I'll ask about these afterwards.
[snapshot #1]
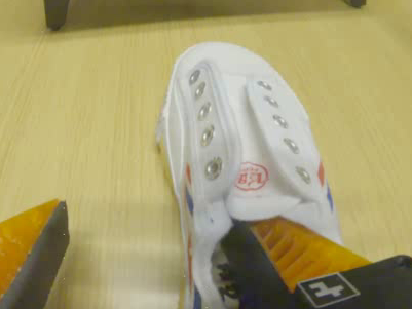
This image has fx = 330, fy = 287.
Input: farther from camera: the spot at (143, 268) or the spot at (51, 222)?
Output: The spot at (143, 268)
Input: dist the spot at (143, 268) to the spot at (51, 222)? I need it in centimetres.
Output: 6.1 centimeters
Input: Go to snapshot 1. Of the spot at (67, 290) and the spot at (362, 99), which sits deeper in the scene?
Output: The spot at (362, 99)
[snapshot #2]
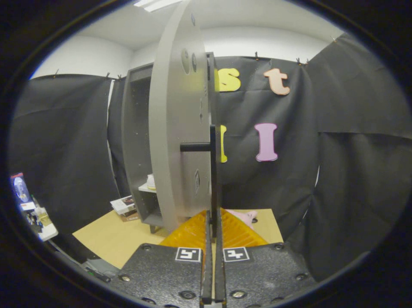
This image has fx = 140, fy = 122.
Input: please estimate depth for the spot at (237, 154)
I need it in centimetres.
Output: 100.0 centimeters
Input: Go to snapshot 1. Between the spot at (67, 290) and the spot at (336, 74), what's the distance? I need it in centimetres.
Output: 27.4 centimeters
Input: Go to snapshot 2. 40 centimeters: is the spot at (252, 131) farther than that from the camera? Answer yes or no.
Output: Yes
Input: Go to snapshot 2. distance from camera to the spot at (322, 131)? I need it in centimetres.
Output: 77.0 centimeters
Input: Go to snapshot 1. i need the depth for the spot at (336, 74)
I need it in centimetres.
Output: 27.1 centimeters
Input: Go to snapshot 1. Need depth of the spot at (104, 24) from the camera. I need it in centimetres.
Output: 31.0 centimeters
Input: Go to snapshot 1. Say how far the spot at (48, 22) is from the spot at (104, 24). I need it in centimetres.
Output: 6.1 centimeters
